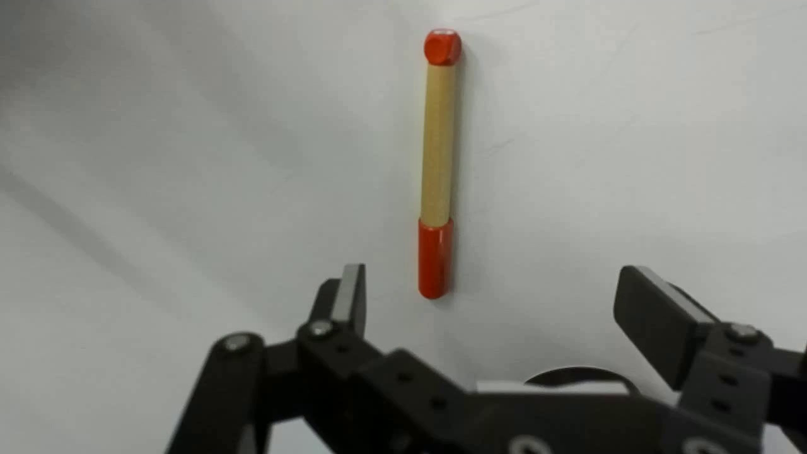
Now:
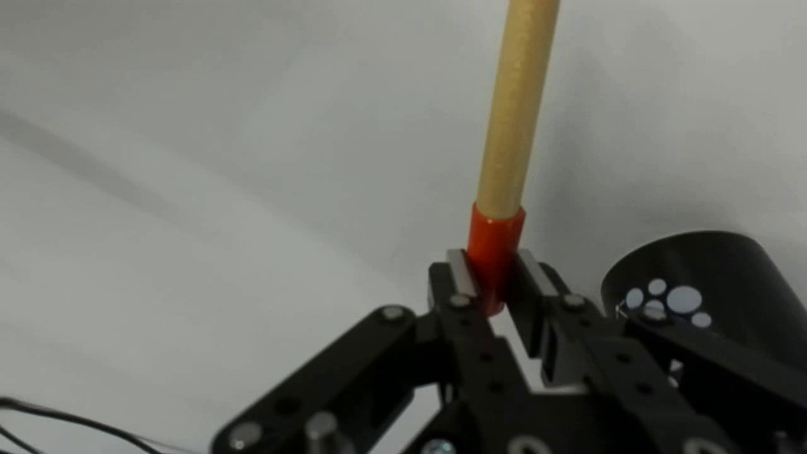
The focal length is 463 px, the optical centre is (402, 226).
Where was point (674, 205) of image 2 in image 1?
[566, 343]
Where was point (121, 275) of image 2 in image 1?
[87, 335]
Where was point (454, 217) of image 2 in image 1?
[390, 327]
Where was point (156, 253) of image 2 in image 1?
[126, 319]
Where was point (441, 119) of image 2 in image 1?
[386, 250]
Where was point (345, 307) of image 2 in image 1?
hidden
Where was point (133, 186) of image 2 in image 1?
[122, 262]
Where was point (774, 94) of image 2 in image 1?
hidden
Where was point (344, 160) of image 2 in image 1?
[306, 269]
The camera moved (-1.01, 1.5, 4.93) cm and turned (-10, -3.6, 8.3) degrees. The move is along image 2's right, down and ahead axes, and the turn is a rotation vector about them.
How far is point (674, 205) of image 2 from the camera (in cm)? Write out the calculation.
Match in image 1: (566, 343)
Lens distortion: small
Corrected for the turn = (566, 343) rotated by (10, 3.6, -8.3) degrees = (605, 235)
Shift in x = 605 − 674 = -69 px
Pixels from centre = 605 − 402 = 203 px
Depth = (focal length × move right − pixels from centre × move ahead) / shift = (463 × (-1.01) − 203 × 4.93) / (-69) = (-467.63 − 1000.79) / (-69) = -1468.42 / (-69) = 21.3 cm
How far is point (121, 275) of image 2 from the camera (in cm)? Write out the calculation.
Match in image 1: (87, 335)
Lens distortion: small
Corrected for the turn = (87, 335) rotated by (10, 3.6, -8.3) degrees = (149, 289)
Shift in x = 149 − 121 = 28 px
Pixels from centre = 149 − 402 = -253 px
Depth = (focal length × move right − pixels from centre × move ahead) / shift = (463 × (-1.01) − (-253) × 4.93) / 28 = (-467.63 − (-1247.29)) / 28 = 779.66 / 28 = 27.8 cm
